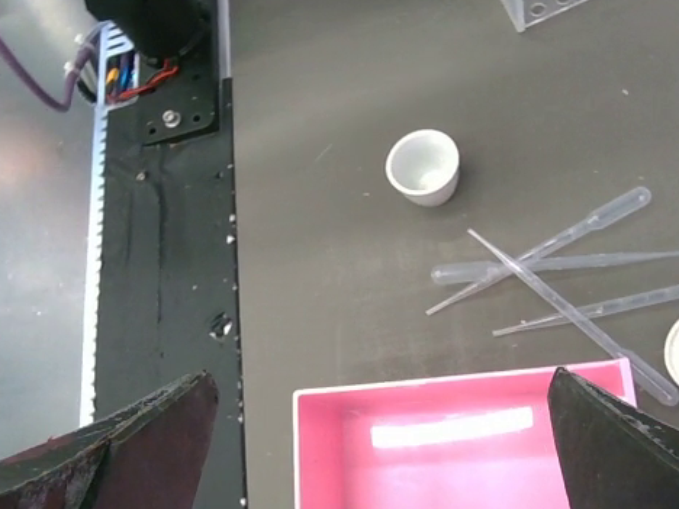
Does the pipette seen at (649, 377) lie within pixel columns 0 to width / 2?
No.
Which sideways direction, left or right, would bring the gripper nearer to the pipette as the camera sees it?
Right.
